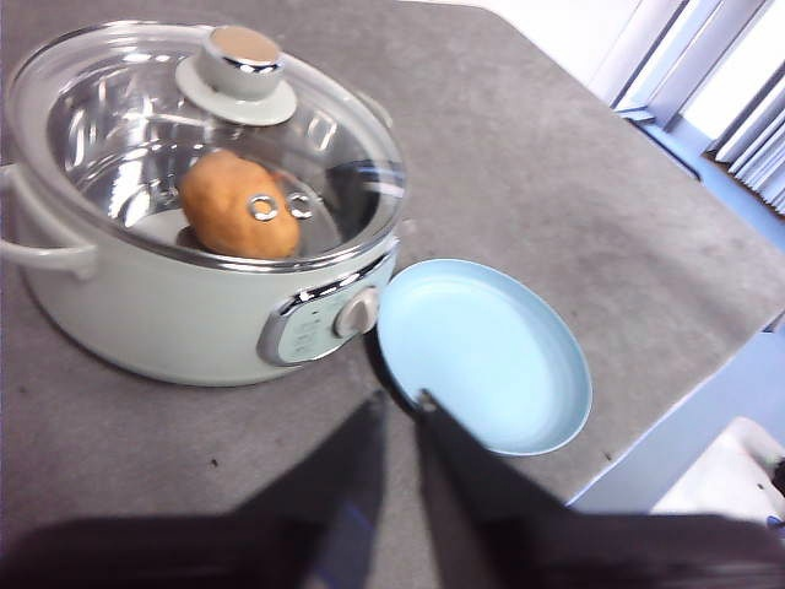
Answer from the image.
the orange-brown potato lateral side relative to the gripper ... Left.
camera range to the steamer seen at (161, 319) ... 12 inches.
left or right from the gripper to the steamer ... Left.
